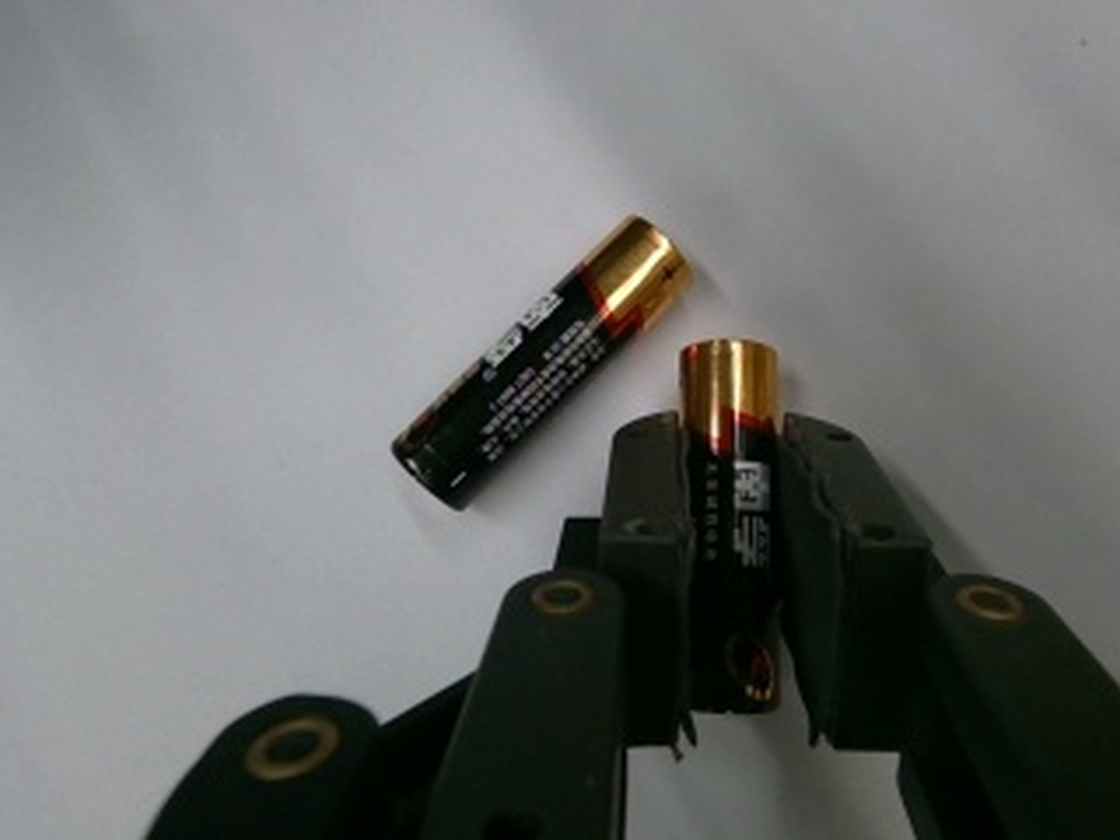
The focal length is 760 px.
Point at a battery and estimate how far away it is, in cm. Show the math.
Location: (614, 292)
Endpoints: (419, 482), (671, 239)
Size in pixels = √((671 − 419)² + (482 − 239)²) = 350 px
Actual size ≈ 4.9 cm
Depth = focal length × actual size ÷ size in pixels = 760 × 4.9 ÷ 350 = 10.6 cm
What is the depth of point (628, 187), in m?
0.128
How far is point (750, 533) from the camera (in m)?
0.087
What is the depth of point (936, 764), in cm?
6.5
